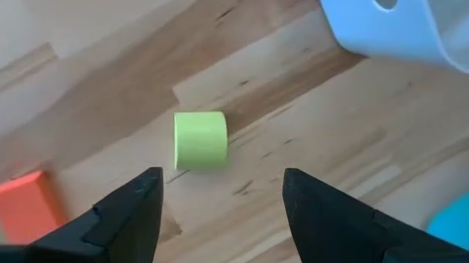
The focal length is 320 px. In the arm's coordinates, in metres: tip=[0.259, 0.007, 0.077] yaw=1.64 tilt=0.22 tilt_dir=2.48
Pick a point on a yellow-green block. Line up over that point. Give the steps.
Yellow-green block: pixel (201, 136)
Where the gripper would land: (199, 138)
Error right in the image ≈ 0.001 m
Error up in the image ≈ 0.001 m
Image right, in the arm's axes = (cos(yaw), sin(yaw)) = (cos(1.64), sin(1.64)) = (-0.069, 0.998)
Image up, in the arm's axes = (-sin(yaw), cos(yaw)) = (-0.998, -0.069)
Move = error right * image right + error up * image up = 0.001 * (-0.069, 0.998) + 0.001 * (-0.998, -0.069) = (-0.001, 0.001) m
Target = tip + move = (0.259, 0.007) + (-0.001, 0.001) = (0.258, 0.008) m
Length of the move = sqrt((-0.001)^2 + 0.001^2) = 0.001 m
Lined up already (within 0.02 m)? 0.001 < 0.02, so yes
